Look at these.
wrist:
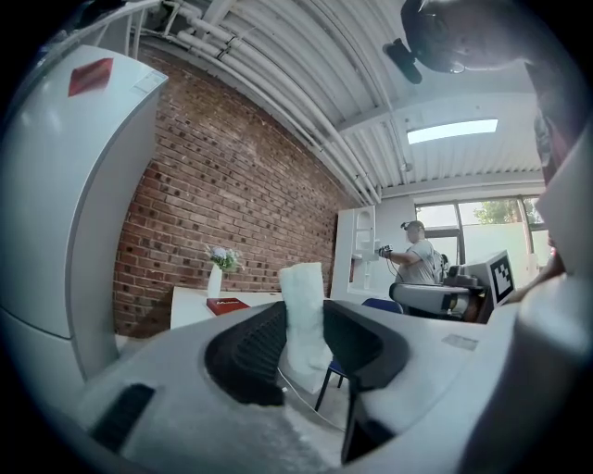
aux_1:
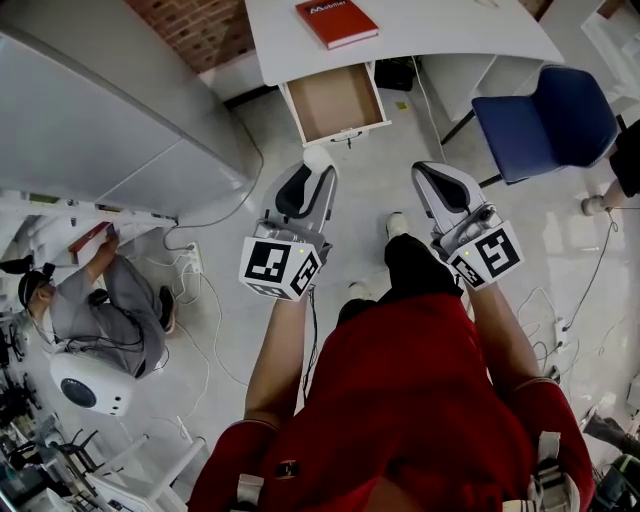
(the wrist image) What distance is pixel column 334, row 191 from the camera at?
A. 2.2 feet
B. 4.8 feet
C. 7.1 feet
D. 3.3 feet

C

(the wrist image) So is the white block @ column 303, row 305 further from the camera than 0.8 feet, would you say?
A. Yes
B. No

B

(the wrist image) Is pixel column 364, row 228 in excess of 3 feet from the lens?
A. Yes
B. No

A

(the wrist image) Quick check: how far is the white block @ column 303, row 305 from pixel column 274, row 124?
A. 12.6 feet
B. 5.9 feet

B

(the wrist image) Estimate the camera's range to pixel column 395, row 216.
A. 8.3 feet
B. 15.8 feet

A

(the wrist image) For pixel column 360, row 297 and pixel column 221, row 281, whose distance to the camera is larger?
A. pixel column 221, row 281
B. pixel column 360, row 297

B

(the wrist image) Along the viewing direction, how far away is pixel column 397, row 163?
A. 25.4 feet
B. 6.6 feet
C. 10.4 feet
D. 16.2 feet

B

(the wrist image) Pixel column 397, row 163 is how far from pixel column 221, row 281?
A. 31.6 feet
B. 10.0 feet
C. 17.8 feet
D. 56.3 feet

B

